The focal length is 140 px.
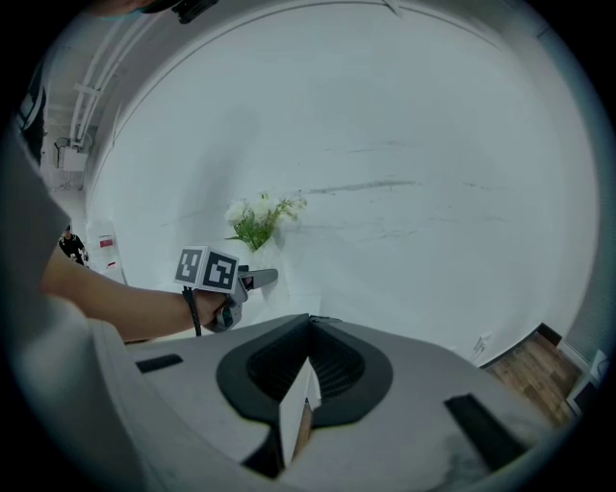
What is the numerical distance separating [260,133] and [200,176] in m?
0.281

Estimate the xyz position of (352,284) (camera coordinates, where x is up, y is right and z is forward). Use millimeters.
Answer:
(-124, 130, 405)

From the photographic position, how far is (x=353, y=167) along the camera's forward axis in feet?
1.188

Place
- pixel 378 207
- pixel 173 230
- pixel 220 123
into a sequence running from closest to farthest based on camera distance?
pixel 378 207
pixel 220 123
pixel 173 230

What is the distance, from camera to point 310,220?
1.319 ft

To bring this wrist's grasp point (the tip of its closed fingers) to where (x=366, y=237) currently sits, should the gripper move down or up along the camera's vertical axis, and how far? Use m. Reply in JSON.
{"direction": "up", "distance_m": 0.066}

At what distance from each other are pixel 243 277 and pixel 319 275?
0.228 m

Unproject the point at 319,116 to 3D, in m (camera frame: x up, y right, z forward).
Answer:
(0.377, 0.032, 0.354)

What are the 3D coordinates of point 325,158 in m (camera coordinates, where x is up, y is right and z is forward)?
(0.236, 0.049, 0.371)

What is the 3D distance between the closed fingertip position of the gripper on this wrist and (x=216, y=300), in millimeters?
195

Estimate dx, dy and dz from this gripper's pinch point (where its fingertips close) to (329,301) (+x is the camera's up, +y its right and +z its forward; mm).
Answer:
(-127, 72, 317)

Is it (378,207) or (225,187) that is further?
(225,187)

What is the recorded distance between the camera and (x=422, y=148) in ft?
1.035

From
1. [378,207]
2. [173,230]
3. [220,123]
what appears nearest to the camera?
[378,207]

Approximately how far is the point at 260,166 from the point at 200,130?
38.0 centimetres

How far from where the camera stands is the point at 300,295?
43.8cm

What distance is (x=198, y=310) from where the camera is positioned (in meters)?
0.199

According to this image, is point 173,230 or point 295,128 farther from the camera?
point 173,230

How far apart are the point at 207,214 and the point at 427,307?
2.706ft

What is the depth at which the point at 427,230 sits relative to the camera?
13.66 inches

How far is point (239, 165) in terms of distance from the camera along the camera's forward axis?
418 millimetres

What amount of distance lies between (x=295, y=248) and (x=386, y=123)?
1.512 feet

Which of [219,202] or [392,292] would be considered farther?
[219,202]

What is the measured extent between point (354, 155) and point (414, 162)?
175 mm

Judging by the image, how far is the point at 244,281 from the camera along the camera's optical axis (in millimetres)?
257

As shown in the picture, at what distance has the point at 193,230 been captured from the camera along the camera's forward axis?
48.7cm

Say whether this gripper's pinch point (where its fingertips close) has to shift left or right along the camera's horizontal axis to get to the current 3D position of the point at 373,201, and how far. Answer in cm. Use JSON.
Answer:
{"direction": "right", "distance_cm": 18.4}
